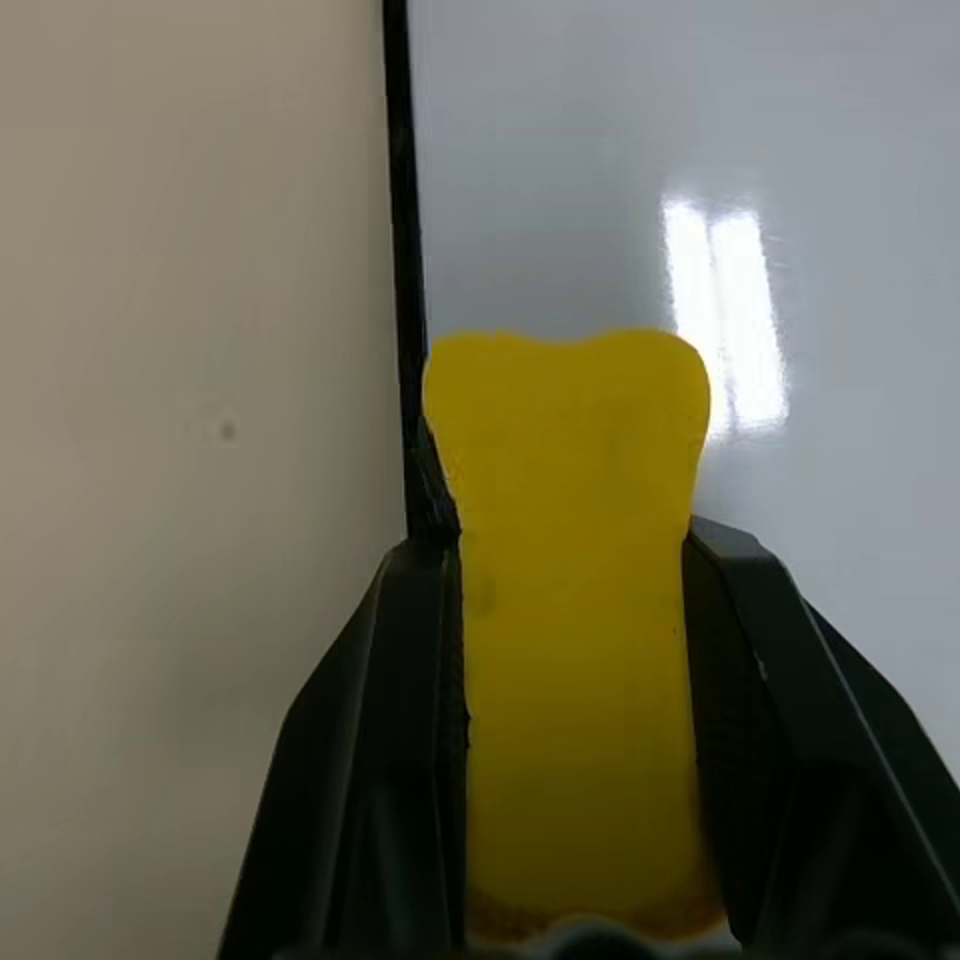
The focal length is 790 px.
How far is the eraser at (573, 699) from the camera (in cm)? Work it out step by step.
True span ≈ 5.8 cm
Endpoints: (565, 341), (578, 914)
Span in the image = √((578 − 565)² + (914 − 341)²) = 573 px
Depth = focal length × true span / span in the image = 790 × 5.8 / 573 = 8.0 cm
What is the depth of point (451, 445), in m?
0.086
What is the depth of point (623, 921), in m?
0.072
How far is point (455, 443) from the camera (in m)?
0.086
